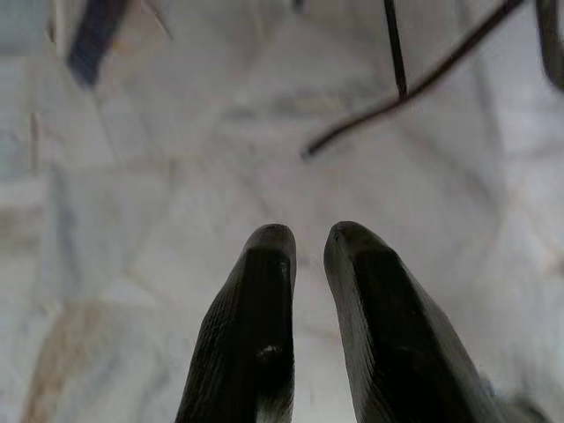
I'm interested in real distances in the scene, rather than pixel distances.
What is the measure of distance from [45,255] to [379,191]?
0.791 meters

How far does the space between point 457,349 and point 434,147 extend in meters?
0.777

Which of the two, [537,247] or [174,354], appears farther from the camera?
[174,354]

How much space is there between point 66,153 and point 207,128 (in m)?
0.383

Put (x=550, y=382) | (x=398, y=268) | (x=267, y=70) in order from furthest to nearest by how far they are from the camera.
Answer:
(x=267, y=70) → (x=550, y=382) → (x=398, y=268)

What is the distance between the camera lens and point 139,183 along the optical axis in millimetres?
851

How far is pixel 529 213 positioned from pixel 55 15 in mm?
1342

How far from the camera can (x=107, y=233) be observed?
836mm

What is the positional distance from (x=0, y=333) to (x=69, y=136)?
49.8cm

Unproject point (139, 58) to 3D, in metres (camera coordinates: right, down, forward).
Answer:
(-0.389, -0.402, 0.953)

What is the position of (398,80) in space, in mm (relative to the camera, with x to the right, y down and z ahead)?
(212, -244, 678)

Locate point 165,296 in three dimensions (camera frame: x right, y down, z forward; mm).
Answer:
(-263, 188, 781)

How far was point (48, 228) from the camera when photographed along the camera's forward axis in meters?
0.870

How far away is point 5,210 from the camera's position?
2.982 ft

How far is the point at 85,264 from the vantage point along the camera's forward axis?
2.722 feet

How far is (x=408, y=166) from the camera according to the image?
766 millimetres

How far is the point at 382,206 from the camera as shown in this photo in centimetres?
75.1

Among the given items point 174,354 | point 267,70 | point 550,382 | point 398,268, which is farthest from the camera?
point 267,70

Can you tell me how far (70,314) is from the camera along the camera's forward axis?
81.1cm

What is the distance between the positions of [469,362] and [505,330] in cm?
68.3

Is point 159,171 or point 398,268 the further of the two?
point 159,171

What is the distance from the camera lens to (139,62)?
3.113ft

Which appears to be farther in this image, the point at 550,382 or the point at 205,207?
the point at 205,207
